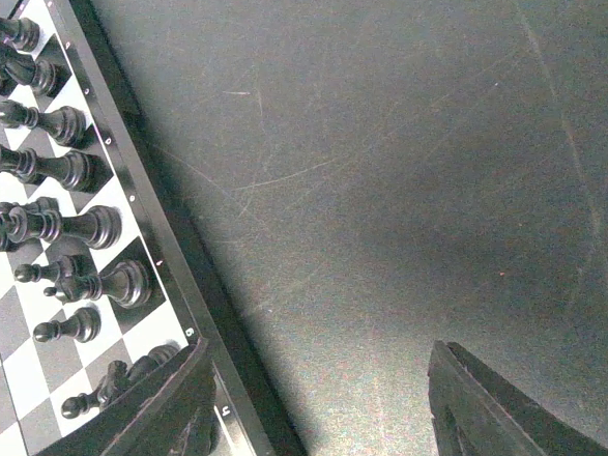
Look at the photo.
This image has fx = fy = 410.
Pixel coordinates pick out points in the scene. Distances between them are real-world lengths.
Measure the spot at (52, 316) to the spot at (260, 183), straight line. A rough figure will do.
128 millimeters
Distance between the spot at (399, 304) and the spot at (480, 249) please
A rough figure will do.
31 millimeters
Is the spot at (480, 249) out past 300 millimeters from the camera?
no
